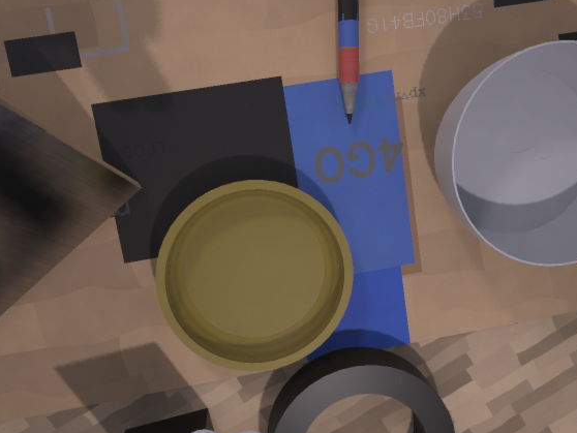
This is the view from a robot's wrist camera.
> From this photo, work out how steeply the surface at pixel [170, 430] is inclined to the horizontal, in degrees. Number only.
90
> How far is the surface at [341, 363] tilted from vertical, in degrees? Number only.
0
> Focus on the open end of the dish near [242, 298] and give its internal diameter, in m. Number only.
0.099
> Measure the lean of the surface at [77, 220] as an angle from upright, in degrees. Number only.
37
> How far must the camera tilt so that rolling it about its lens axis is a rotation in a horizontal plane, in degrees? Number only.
12
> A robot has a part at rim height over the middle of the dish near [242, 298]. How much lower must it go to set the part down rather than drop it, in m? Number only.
0.014
